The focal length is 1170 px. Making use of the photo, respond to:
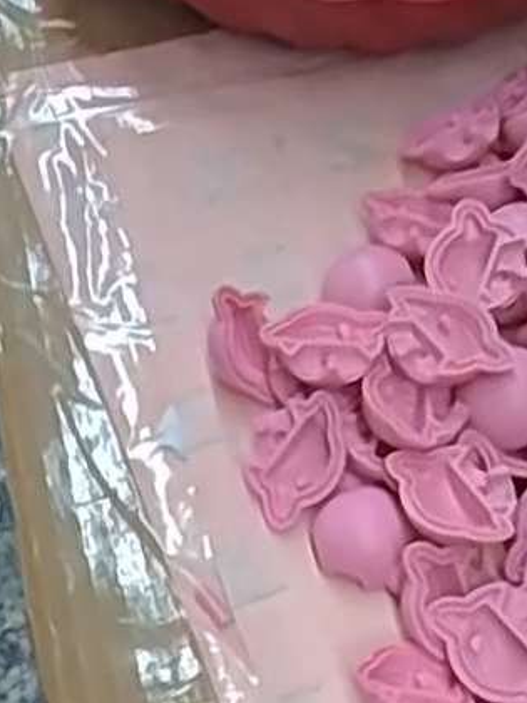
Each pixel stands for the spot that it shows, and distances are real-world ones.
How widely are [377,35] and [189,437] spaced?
15.4 centimetres

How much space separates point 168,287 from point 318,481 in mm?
85

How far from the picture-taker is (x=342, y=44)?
0.409m

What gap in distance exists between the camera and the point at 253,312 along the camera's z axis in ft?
1.130

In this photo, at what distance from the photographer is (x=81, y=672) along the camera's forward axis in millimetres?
302

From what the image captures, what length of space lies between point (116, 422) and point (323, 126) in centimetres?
13.1

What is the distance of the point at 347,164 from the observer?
0.399 metres

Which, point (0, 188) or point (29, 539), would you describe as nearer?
point (29, 539)

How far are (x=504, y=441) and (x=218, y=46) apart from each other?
188 mm

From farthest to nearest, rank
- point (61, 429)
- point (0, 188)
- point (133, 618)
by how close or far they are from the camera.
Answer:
point (0, 188) > point (61, 429) > point (133, 618)

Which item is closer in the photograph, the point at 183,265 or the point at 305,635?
the point at 305,635

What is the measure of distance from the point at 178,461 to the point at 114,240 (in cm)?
8.3

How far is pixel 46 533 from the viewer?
1.069 ft

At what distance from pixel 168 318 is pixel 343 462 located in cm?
7.7

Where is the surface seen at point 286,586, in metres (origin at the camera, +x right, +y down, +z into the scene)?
(0.006, 0.065, 0.318)

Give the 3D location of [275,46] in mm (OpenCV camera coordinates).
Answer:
(4, -106, 421)

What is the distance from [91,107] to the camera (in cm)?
41.0

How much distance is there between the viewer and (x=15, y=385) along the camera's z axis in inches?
13.75

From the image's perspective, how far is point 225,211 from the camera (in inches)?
15.26

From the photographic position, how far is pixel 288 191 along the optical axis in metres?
0.393

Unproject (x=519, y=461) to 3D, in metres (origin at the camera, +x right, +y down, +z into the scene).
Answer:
(0.070, 0.030, 0.321)

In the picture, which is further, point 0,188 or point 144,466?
point 0,188

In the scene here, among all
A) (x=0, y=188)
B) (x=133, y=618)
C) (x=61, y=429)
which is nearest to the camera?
(x=133, y=618)
